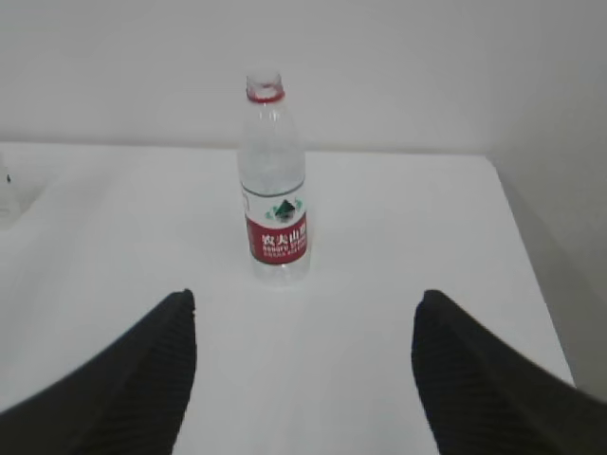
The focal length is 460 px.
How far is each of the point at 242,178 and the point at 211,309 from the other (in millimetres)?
147

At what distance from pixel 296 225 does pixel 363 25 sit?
0.297 m

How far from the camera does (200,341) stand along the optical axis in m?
0.452

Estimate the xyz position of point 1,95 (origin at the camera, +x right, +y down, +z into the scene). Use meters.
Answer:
(-0.469, -0.178, 0.723)

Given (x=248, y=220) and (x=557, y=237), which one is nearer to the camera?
(x=248, y=220)

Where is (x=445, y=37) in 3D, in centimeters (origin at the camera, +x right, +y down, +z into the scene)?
(17.7, -22.0, 59.4)

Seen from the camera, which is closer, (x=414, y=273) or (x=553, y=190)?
(x=414, y=273)

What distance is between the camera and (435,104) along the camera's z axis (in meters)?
0.655

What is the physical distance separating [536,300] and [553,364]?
7.3cm

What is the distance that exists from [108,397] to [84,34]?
27.00 inches

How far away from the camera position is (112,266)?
0.535m

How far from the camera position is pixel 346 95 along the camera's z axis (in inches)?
25.99

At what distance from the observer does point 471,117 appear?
0.660 meters

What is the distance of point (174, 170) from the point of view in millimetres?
681

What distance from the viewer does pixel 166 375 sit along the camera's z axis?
0.095 meters

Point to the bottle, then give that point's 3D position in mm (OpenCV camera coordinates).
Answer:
(273, 181), at (-29, -26, 420)

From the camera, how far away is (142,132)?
2.427 ft

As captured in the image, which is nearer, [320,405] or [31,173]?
[320,405]
